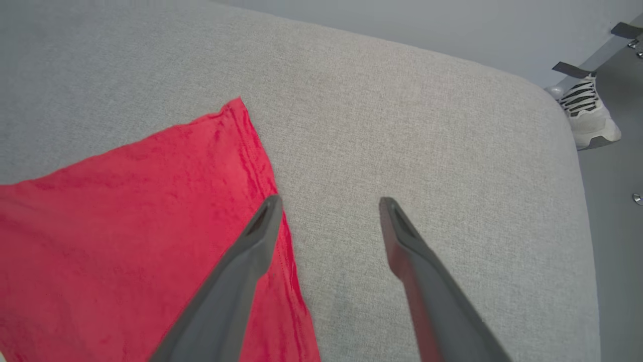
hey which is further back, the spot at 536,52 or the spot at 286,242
The spot at 536,52 is the more distant one.
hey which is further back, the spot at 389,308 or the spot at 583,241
The spot at 583,241 is the more distant one.
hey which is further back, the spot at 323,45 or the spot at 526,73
The spot at 526,73 is the more distant one.
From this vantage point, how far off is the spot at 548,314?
21.8 centimeters.
